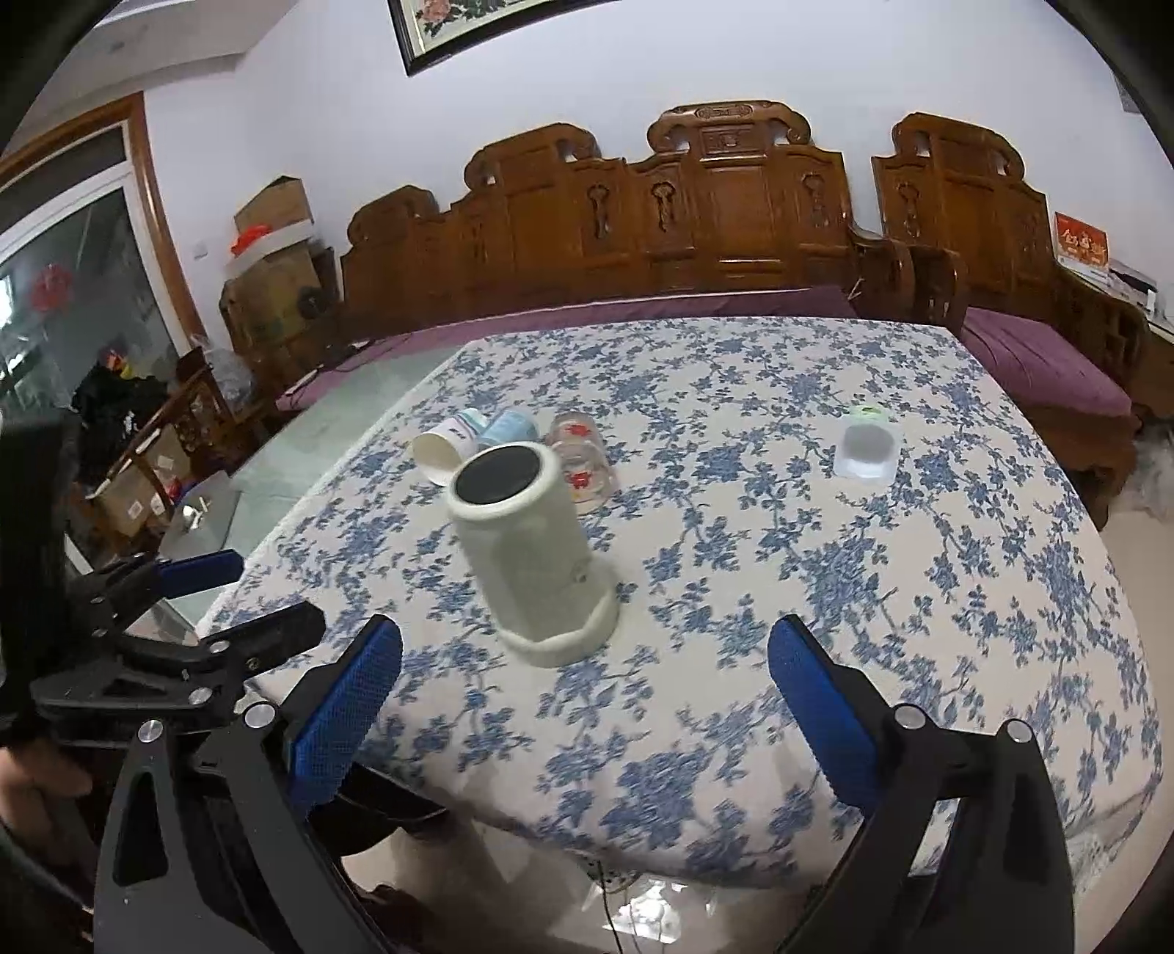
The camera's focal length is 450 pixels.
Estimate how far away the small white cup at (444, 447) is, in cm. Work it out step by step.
Actual size ≈ 9.9 cm
Edge pixels: (421, 470), (480, 412)
Apparent size = √((480 - 421)² + (470 - 412)²) = 83 px
Depth = focal length · actual size / apparent size = 450 · 9.9 / 83 = 53.7 cm
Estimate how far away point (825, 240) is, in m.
1.077
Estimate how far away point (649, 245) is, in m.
1.301
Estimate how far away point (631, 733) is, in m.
0.246
